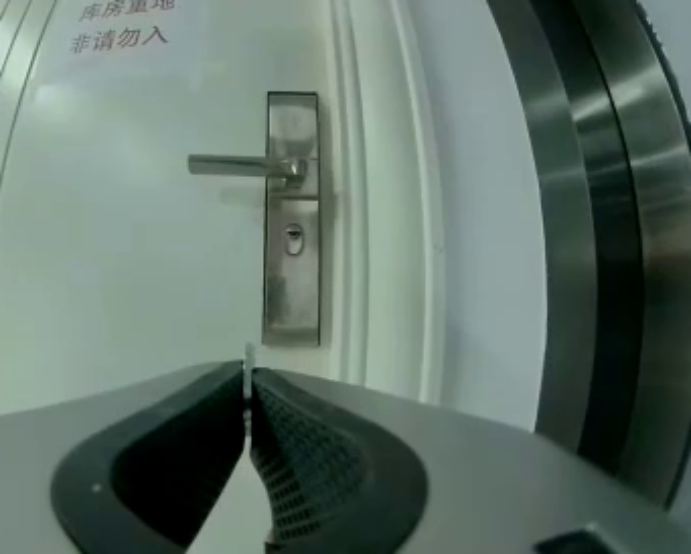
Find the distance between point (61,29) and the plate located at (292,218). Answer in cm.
approx 55.0 cm

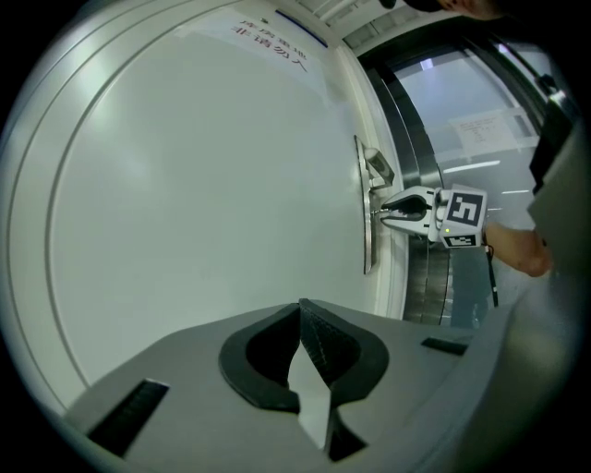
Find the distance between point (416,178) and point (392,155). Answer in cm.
approx 33.5 cm

